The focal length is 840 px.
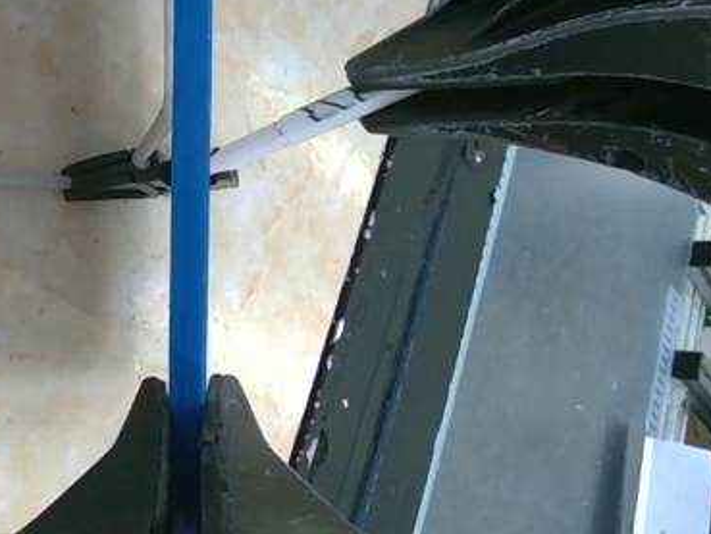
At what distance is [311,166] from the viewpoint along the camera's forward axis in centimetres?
43.6

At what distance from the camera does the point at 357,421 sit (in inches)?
18.29

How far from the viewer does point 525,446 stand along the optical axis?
2.075 ft

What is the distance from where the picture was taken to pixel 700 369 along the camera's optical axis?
0.91 metres

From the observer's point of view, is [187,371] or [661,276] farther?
[661,276]

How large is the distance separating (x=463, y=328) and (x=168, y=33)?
0.29 meters

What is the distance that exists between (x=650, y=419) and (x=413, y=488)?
16.57 inches

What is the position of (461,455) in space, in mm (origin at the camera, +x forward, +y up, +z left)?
(554, -122, -65)

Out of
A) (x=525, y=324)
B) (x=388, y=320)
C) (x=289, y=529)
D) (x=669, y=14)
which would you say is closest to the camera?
(x=289, y=529)

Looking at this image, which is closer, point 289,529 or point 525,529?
point 289,529

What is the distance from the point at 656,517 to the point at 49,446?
63.4 centimetres

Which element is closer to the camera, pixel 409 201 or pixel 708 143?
pixel 708 143

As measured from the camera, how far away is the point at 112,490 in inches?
3.46

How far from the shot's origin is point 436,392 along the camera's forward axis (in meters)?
0.53

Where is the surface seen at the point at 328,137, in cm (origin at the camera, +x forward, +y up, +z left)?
(44.8, 6.8, 1.6)

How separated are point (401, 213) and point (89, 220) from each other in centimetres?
22.6

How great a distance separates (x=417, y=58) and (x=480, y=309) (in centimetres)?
35.0

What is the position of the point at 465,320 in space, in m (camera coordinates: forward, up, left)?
(0.558, -0.035, -0.067)

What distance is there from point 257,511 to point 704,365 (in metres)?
0.90

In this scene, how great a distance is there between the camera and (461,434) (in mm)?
554

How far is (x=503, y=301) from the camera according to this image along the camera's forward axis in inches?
23.73

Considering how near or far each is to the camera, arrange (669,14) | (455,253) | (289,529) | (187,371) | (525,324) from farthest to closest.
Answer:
1. (525,324)
2. (455,253)
3. (669,14)
4. (187,371)
5. (289,529)

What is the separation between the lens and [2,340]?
11.19 inches
